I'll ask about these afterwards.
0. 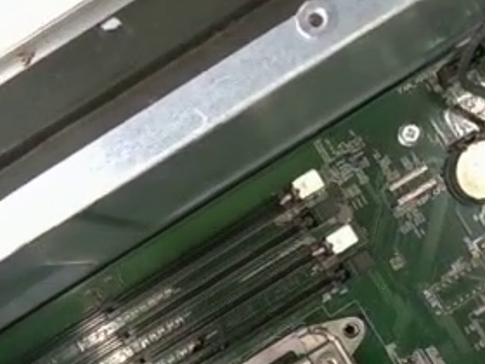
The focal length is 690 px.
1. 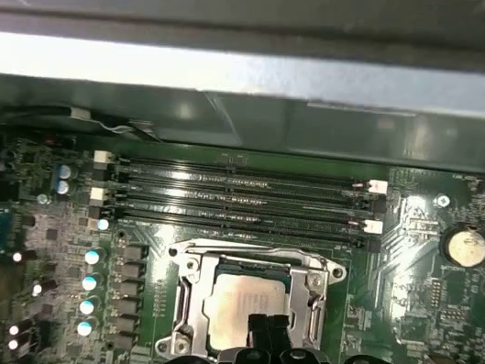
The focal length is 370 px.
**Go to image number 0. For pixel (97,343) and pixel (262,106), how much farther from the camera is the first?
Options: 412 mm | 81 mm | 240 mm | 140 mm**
140 mm

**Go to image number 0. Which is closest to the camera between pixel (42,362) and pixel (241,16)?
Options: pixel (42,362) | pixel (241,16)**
pixel (241,16)

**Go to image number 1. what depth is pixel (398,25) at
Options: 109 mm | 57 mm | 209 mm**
57 mm

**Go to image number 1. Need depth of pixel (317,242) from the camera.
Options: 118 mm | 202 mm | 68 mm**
202 mm

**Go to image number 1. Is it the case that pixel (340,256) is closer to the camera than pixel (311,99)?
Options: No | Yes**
No

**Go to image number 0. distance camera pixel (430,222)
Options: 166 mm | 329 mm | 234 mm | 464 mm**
234 mm

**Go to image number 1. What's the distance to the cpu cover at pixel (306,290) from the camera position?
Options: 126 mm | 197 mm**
197 mm

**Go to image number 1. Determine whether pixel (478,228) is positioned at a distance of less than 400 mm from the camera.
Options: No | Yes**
Yes

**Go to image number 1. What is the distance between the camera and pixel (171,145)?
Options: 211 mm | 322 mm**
211 mm

